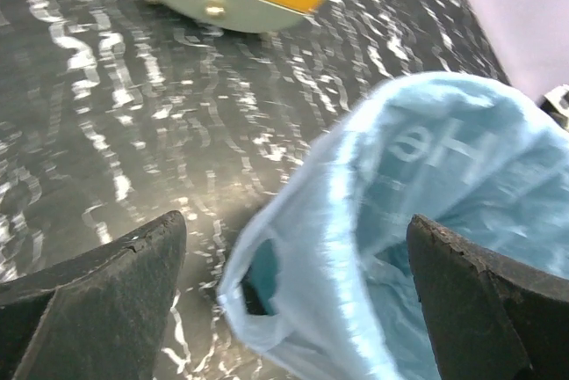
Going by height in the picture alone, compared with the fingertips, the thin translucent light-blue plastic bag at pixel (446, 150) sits higher.
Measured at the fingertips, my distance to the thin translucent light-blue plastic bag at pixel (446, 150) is 24.3 centimetres.
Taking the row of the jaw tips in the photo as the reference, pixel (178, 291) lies below it.
